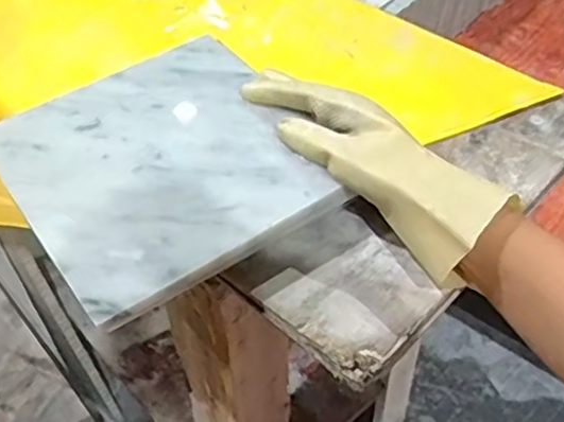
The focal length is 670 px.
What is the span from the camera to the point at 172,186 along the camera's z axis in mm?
428

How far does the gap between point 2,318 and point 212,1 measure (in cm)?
44.6

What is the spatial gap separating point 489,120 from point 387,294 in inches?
7.57

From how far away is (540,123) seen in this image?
1.721 ft

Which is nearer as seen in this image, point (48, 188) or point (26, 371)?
point (48, 188)

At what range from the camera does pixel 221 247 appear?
1.302 ft

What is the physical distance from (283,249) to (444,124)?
0.187m

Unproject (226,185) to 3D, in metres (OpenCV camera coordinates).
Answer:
(-0.036, -0.017, 0.428)

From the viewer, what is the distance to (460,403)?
47.61 inches

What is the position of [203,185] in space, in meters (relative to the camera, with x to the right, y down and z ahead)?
(-0.051, -0.017, 0.429)

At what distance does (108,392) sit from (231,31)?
72.7cm

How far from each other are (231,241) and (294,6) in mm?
315

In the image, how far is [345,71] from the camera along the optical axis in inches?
22.79

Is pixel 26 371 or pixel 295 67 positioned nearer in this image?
pixel 295 67

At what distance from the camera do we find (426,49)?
0.586 m

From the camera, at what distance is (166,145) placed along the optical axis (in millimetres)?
453

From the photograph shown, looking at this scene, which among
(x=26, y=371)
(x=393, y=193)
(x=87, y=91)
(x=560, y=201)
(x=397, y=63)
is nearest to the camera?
(x=393, y=193)

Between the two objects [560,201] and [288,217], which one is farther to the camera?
[560,201]

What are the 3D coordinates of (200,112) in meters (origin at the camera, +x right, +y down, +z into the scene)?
(-0.058, -0.070, 0.475)

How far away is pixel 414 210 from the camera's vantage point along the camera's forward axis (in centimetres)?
39.6

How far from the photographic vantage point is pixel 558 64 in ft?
4.899

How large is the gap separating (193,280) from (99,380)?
0.760m

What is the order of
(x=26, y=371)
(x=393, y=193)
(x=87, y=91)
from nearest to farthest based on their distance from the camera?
(x=393, y=193)
(x=87, y=91)
(x=26, y=371)
